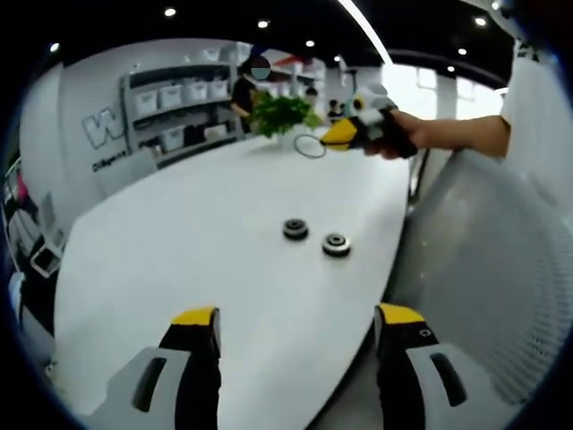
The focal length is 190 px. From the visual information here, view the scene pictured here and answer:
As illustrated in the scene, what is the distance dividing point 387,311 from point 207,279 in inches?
9.25

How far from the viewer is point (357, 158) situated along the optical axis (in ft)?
2.414

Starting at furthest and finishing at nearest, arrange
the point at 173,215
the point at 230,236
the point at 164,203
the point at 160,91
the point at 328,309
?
the point at 160,91 → the point at 164,203 → the point at 173,215 → the point at 230,236 → the point at 328,309

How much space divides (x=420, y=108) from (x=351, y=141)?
507.8 cm

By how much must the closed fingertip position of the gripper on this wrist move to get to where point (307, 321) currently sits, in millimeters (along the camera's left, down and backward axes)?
(-13, 53, -74)

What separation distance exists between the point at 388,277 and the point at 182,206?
1.626 feet

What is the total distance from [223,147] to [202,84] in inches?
53.33

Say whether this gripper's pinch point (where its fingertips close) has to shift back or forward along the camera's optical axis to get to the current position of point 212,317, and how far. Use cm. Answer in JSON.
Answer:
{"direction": "back", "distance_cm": 2.4}

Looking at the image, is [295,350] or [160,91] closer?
[295,350]

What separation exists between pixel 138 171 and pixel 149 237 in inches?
36.37

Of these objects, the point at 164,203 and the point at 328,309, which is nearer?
the point at 328,309

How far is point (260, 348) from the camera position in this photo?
0.533 ft

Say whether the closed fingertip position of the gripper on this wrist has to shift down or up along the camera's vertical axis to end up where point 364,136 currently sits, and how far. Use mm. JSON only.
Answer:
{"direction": "up", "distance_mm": 180}

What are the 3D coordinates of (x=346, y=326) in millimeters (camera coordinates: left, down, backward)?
(-59, 116, -179)

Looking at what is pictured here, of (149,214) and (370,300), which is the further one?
(149,214)

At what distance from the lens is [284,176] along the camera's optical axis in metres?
0.573

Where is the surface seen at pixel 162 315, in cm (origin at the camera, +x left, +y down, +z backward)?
(17.3, 12.6, -18.5)

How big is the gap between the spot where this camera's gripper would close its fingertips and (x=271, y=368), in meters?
0.093

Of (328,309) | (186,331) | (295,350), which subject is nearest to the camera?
(186,331)

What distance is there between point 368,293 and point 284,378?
0.465 feet

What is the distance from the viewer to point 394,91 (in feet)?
11.504

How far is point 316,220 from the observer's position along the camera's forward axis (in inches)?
14.00

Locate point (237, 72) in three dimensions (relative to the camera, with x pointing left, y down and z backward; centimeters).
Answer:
(78.0, -209.8, -200.8)

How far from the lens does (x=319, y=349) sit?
6.28 inches

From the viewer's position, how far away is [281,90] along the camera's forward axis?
9.852 feet

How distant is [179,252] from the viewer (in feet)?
0.968

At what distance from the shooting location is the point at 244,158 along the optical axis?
827 mm
